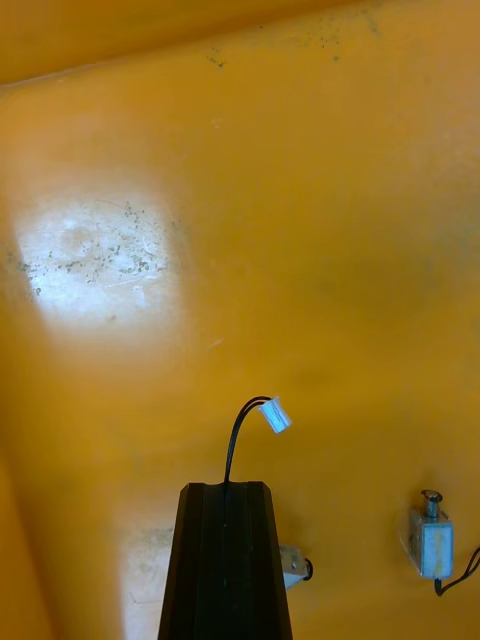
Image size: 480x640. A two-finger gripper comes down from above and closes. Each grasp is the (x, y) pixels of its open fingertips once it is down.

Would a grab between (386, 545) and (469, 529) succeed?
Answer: Yes

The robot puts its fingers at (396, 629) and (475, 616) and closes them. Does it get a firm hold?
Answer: No

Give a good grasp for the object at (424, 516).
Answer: [[380, 539], [473, 538]]

